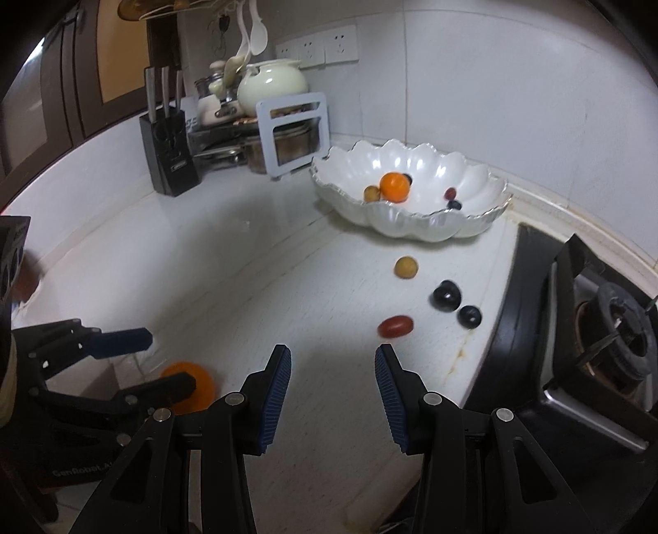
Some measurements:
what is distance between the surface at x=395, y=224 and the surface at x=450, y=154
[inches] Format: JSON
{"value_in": 10.2}
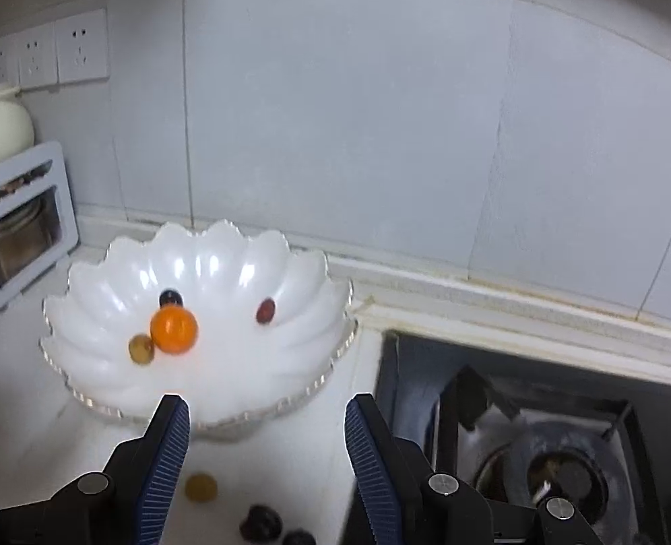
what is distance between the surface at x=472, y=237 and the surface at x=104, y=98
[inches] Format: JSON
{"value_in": 18.4}
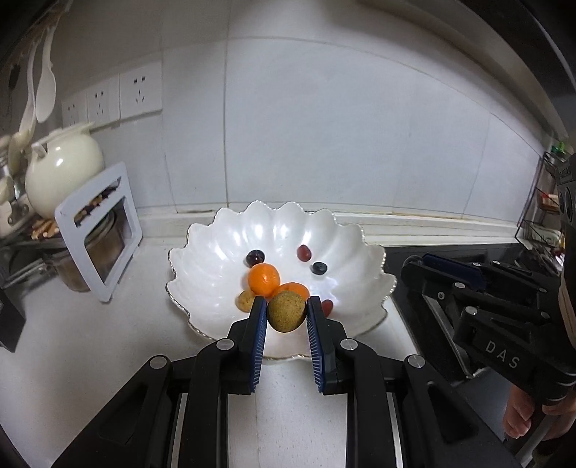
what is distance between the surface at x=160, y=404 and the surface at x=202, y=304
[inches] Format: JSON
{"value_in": 8.2}
